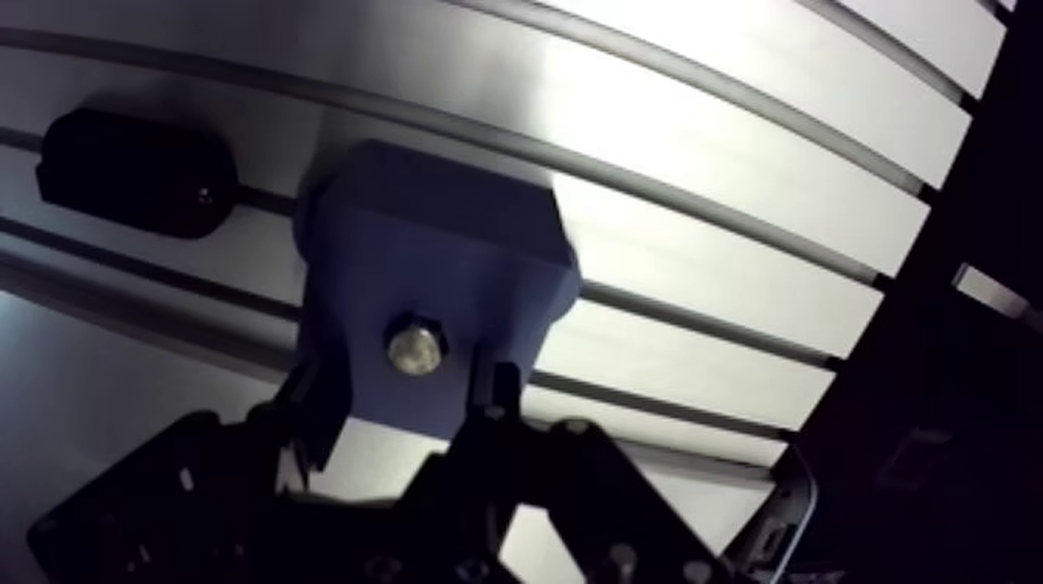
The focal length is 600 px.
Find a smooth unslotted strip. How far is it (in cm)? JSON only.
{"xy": [950, 31], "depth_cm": 19.1}
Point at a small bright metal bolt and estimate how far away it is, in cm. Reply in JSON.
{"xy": [415, 347], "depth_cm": 17.5}
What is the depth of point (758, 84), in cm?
20.9
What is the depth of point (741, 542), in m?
0.337
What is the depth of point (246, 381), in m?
0.256
